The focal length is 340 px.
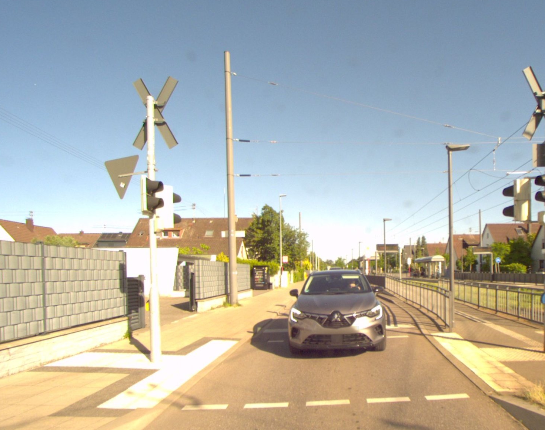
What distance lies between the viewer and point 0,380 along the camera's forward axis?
5.05m

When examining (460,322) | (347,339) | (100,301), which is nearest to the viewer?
(347,339)

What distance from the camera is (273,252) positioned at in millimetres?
42208

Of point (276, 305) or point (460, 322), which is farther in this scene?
point (276, 305)

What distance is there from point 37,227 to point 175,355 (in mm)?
63443

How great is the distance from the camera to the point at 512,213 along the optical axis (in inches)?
214

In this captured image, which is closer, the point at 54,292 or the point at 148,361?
the point at 148,361

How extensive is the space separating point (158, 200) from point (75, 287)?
7.43ft

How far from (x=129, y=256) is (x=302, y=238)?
25197 mm

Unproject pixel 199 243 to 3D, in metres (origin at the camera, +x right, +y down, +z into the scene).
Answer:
(-7.79, 3.48, 40.02)

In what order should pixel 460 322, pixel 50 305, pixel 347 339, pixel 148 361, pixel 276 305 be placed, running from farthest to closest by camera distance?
pixel 276 305, pixel 460 322, pixel 50 305, pixel 148 361, pixel 347 339

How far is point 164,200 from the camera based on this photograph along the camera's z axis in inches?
250

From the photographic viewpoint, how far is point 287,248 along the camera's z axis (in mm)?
41933

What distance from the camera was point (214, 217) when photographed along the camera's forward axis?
59.2 m

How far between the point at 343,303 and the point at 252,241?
38925 mm

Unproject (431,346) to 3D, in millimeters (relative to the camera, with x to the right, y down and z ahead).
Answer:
(3291, 2692, 6185)

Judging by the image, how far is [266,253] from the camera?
43.6 metres

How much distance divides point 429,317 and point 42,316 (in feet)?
31.4

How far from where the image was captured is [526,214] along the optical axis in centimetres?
521

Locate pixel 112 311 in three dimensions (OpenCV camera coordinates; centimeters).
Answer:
(-330, 208, 762)

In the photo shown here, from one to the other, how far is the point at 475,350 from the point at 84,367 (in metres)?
7.08

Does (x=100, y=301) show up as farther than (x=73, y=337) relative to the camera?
Yes

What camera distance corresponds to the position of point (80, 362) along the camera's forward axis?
6370 mm
